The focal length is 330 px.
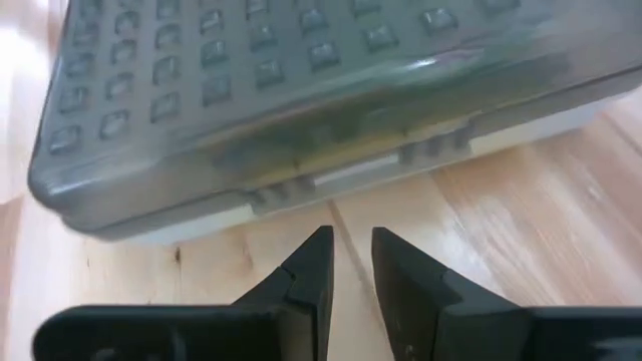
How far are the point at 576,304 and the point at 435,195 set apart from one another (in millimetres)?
63

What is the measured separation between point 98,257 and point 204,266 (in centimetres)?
6.0

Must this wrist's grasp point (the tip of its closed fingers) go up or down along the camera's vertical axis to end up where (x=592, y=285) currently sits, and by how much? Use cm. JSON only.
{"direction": "down", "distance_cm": 2.0}

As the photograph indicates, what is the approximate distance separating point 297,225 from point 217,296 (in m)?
0.047

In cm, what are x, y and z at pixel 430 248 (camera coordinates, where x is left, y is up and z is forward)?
(-4.5, -2.7, 13.5)

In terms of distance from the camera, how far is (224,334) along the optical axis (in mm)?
36

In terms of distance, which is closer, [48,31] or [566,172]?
[566,172]

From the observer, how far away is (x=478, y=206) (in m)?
0.138

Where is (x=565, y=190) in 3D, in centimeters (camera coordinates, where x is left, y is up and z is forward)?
(-10.1, -0.3, 13.4)

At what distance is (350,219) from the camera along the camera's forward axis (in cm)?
14.7

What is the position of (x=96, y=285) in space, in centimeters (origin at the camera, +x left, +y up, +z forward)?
(10.9, -5.0, 15.8)

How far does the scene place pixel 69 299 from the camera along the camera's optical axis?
6.18 inches

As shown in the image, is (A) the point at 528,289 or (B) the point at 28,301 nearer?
(A) the point at 528,289

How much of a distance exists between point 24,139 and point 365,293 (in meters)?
0.236

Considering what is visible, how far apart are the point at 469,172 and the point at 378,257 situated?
7.4cm

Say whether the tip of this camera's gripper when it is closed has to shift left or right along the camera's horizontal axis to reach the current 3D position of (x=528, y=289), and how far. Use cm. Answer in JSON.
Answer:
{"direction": "right", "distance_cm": 6.8}

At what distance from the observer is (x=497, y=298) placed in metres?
0.063

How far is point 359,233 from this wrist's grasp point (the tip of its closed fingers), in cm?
3.5

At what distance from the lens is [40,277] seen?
166 mm

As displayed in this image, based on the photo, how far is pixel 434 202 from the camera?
0.143m

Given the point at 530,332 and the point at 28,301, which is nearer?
the point at 530,332

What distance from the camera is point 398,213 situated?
0.472 ft

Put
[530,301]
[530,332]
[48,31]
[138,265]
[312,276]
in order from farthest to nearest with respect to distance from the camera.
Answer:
[48,31]
[138,265]
[530,301]
[312,276]
[530,332]

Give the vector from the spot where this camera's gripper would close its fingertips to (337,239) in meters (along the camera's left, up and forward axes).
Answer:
(0.003, -0.007, 0.035)

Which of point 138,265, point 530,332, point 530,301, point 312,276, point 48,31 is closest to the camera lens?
point 530,332

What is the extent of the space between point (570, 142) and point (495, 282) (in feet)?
0.235

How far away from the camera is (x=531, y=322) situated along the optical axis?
0.037 m
